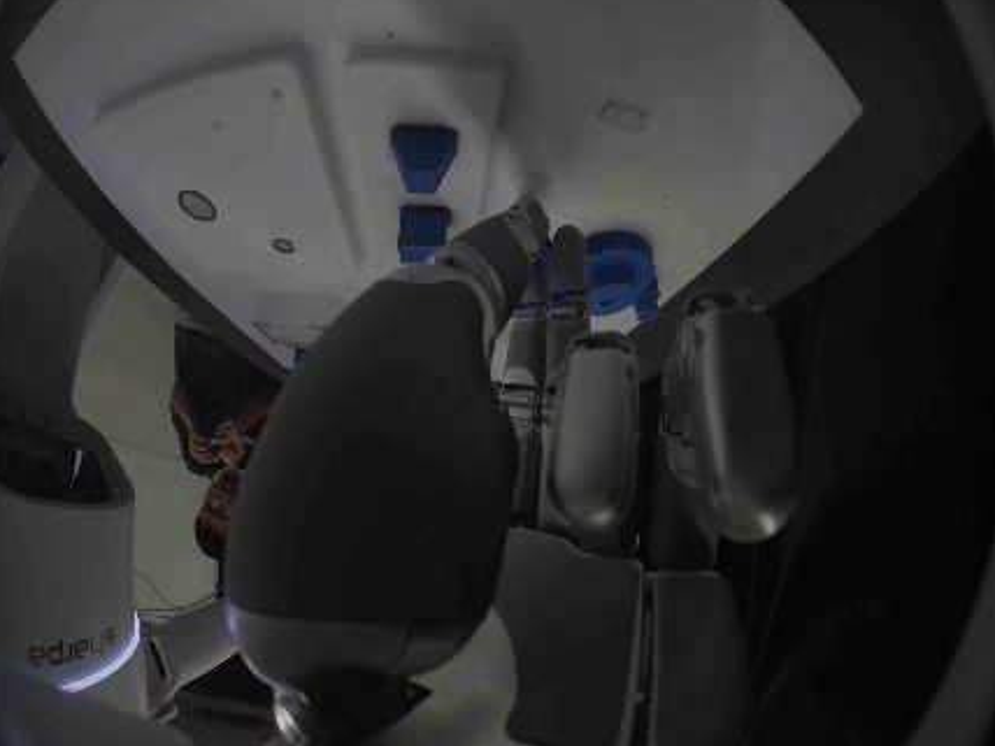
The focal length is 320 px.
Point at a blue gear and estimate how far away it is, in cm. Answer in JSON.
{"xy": [621, 263], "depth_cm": 16.1}
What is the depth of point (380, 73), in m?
0.08
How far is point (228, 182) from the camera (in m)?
0.11
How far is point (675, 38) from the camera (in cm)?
7.3
